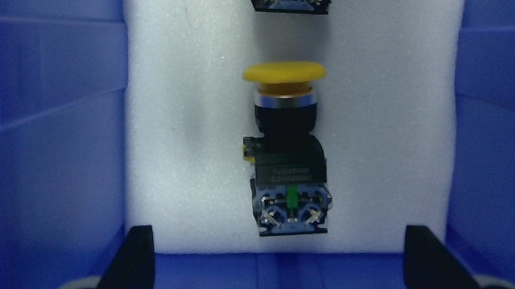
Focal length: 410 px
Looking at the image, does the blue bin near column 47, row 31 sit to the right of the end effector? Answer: No
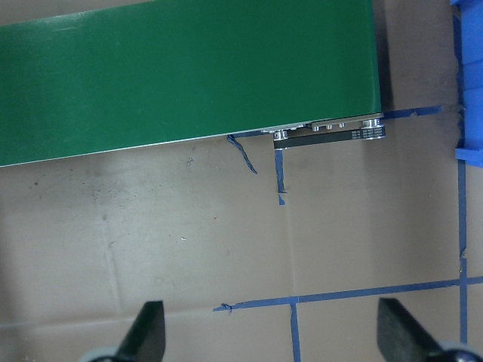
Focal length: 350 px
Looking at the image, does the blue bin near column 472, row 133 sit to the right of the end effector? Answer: Yes
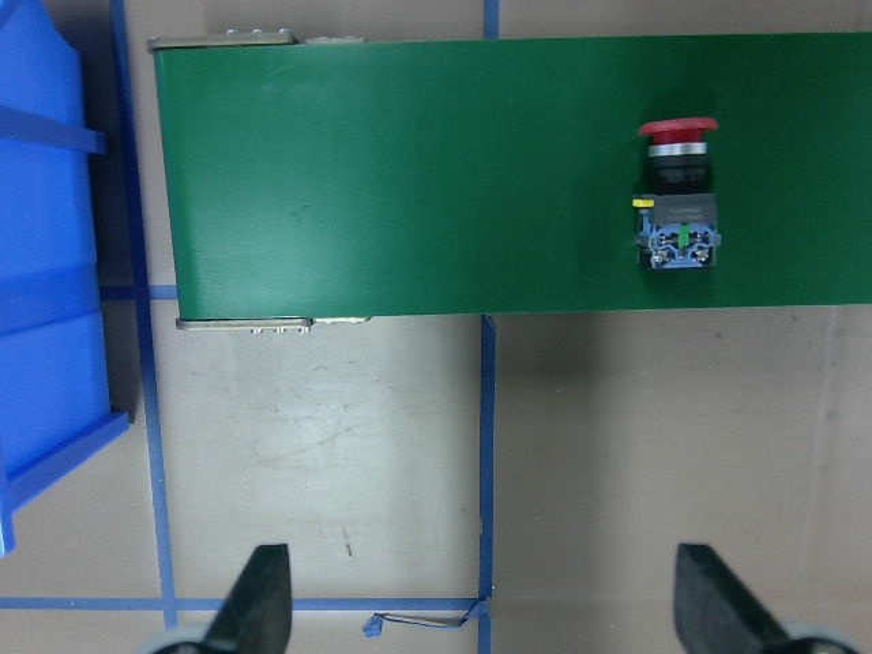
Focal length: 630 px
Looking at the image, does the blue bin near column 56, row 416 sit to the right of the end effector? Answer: No
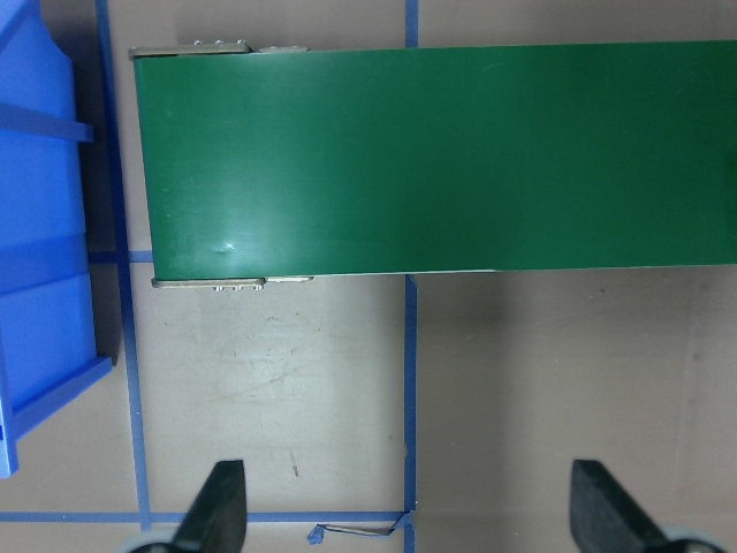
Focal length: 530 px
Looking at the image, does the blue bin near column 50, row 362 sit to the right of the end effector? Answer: No
